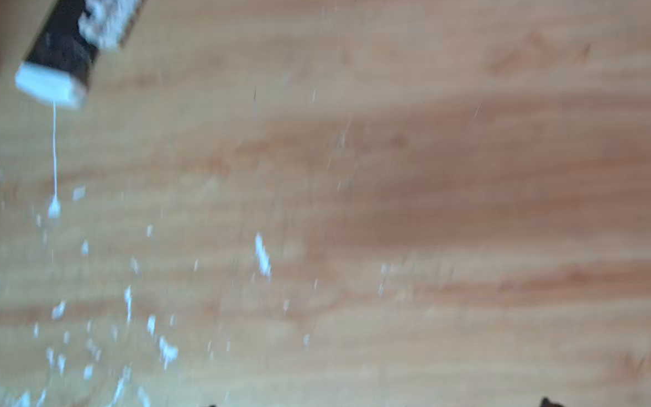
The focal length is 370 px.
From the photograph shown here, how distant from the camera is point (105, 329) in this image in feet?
0.970

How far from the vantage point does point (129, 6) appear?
0.361 meters

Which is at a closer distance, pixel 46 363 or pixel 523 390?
pixel 523 390

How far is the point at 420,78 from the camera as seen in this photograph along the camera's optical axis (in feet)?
0.986

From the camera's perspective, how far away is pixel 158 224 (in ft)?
1.016

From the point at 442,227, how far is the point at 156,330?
0.220m

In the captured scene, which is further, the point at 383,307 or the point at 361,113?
the point at 361,113

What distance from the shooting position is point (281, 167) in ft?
0.994

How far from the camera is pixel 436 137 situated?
0.285 meters

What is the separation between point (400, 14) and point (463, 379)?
0.910 feet

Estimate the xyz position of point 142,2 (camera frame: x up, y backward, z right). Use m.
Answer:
(0.168, -0.369, -0.160)

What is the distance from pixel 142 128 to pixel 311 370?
9.00 inches

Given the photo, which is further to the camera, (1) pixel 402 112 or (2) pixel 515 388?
(1) pixel 402 112

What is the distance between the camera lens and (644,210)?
0.793 ft

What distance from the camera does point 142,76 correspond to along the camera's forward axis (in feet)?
1.142

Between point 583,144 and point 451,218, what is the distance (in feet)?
0.384

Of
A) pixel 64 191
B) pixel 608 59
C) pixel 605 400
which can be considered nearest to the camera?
pixel 605 400

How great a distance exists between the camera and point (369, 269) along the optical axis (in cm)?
26.9

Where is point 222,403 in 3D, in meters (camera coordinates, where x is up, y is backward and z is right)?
(-0.129, -0.266, -0.068)

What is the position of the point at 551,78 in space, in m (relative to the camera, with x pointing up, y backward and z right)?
(0.095, -0.280, 0.184)

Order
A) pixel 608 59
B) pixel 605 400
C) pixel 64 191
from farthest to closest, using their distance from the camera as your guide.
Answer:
1. pixel 64 191
2. pixel 608 59
3. pixel 605 400

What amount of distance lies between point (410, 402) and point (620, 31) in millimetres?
322

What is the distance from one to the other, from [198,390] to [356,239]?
147 mm
